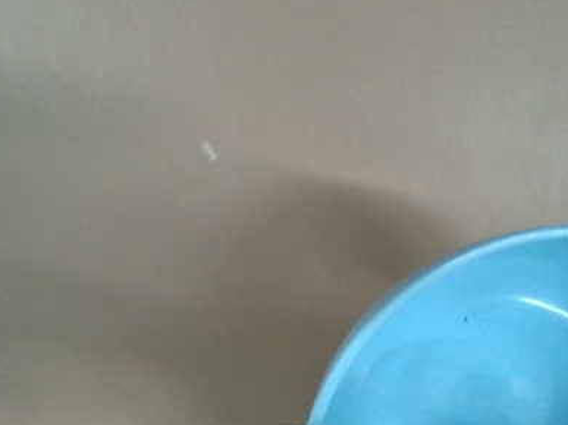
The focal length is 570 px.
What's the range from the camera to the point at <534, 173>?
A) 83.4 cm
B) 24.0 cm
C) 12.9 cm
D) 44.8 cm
B)
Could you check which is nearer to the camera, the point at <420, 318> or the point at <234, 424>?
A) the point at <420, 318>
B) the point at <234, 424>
A)
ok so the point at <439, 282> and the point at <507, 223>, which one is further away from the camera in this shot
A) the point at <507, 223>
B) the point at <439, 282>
A)
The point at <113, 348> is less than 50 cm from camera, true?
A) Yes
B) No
A)
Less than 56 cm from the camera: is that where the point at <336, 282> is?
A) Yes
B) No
A)
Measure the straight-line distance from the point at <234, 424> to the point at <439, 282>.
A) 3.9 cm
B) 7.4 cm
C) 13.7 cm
C)
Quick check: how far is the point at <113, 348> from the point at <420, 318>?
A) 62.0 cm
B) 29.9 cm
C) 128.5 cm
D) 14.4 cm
D)
